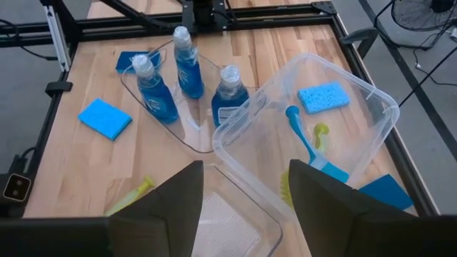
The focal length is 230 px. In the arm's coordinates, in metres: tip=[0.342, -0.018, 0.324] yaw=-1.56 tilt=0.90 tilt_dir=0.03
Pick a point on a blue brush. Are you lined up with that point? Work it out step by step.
Blue brush: at (293, 114)
Going straight down, the gripper lands at: (237, 242)
Gap right in the picture ≈ 0.116 m
Gap up in the picture ≈ 0.230 m
Picture right, in the arm's axes = (cos(yaw), sin(yaw)) = (cos(-1.56), sin(-1.56)) = (0.011, -1.000)
Picture up, in the arm's axes = (-sin(yaw), cos(yaw)) = (1.000, 0.011)
Move = gap right * picture right + gap up * picture up = 0.116 * (0.011, -1.000) + 0.230 * (1.000, 0.011) = (0.231, -0.113) m
New position = tip + move = (0.342, -0.018) + (0.231, -0.113) = (0.573, -0.131) m
Length of the move = sqrt(0.231^2 + (-0.113)^2) = 0.257 m
Lined up (within 0.02 m)? 0.257 >= 0.02, so no
